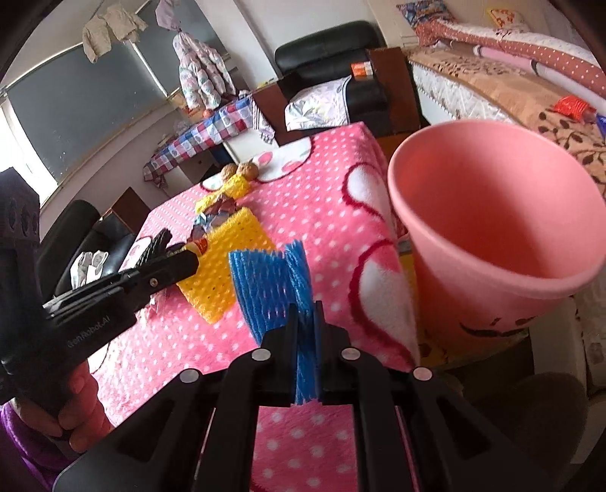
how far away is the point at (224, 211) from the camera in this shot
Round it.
approx. 0.27 metres
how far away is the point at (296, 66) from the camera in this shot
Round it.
approx. 1.35 metres
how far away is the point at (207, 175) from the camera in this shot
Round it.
approx. 2.01 metres
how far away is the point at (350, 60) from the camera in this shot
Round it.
approx. 1.18 metres
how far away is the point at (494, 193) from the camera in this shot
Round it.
approx. 0.23 metres
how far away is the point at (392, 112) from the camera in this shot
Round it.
approx. 1.09 metres
